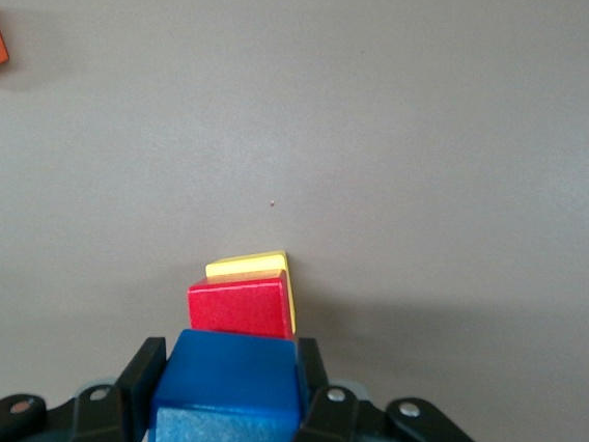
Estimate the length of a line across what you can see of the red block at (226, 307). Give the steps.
Actual size ≈ 5.0 cm
Endpoints: (189, 311), (288, 303)
Size in pixels = √((288 - 189)² + (311 - 303)²) = 99 px
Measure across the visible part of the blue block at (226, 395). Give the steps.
Actual size ≈ 4.6 cm
Endpoints: (153, 395), (298, 395)
Size in pixels = 298 - 153 = 145 px
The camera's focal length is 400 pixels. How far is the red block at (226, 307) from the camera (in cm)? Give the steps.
Depth = focal length × actual size / size in pixels = 400 × 5.0 / 99 = 20.2 cm
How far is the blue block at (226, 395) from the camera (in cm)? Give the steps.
Depth = focal length × actual size / size in pixels = 400 × 4.6 / 145 = 12.7 cm
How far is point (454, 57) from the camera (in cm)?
29.2
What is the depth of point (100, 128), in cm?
31.6
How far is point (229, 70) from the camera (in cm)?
30.7
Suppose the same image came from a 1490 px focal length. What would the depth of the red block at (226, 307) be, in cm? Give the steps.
Depth = focal length × actual size / size in pixels = 1490 × 5.0 / 99 = 75.3 cm
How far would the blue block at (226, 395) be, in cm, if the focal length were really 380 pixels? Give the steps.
Depth = focal length × actual size / size in pixels = 380 × 4.6 / 145 = 12.1 cm
